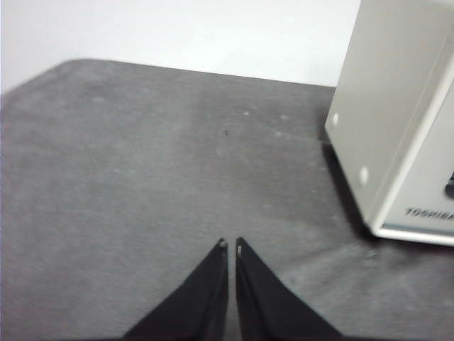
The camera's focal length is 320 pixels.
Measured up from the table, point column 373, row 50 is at 14.9 cm.
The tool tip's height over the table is 11.7 cm.
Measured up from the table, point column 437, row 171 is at 9.4 cm.
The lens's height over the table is 20.9 cm.
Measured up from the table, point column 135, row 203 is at 0.0 cm.
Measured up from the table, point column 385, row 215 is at 4.6 cm.
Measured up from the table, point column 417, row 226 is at 3.9 cm.
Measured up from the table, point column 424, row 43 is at 17.4 cm.
